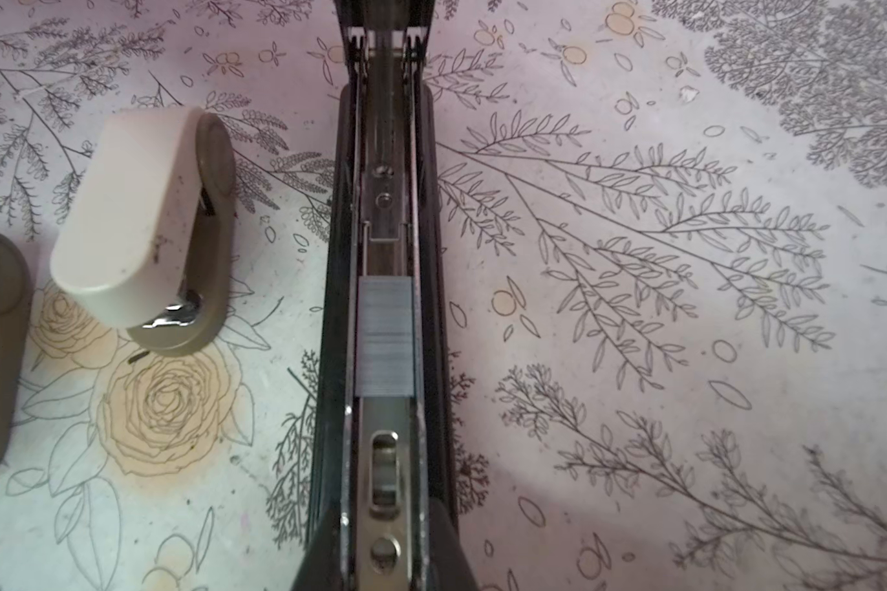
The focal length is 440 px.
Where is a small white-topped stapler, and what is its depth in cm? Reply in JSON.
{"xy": [141, 251], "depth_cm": 9.6}
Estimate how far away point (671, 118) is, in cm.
15.2
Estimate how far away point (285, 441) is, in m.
0.119
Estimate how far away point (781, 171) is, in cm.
14.3
